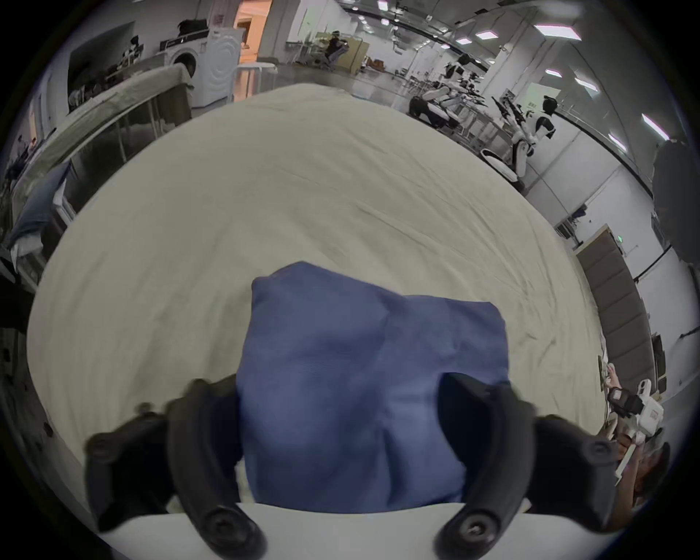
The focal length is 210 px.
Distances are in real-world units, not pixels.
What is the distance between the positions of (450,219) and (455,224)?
0.012m

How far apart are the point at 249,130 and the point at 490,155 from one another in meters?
2.909

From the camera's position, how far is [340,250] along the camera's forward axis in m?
0.212

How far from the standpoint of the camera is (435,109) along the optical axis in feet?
8.108

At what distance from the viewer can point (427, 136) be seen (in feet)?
1.909

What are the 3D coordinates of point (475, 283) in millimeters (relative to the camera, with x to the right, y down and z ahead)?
(176, 4, 257)

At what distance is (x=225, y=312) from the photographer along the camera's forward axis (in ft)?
0.481

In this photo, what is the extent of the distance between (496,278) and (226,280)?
0.366m

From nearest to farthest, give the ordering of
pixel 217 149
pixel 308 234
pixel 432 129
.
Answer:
pixel 308 234 → pixel 217 149 → pixel 432 129

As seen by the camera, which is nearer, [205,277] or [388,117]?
[205,277]

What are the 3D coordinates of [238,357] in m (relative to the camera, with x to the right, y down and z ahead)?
(-0.084, 0.057, 0.134)

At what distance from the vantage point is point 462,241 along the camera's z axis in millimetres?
297

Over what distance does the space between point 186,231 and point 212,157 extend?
0.154m

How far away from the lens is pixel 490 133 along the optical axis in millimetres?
3208

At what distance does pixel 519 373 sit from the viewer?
207 millimetres

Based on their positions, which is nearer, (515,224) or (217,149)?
(217,149)

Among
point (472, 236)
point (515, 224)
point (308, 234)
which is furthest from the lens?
point (515, 224)

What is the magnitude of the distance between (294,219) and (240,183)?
94 mm

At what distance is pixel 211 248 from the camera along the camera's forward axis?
0.168 metres

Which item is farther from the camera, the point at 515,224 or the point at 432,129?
the point at 432,129

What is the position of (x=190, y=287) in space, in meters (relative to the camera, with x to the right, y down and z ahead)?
(-0.138, 0.005, 0.145)

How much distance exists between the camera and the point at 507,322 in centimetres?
24.2

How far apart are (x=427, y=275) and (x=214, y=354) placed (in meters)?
0.228
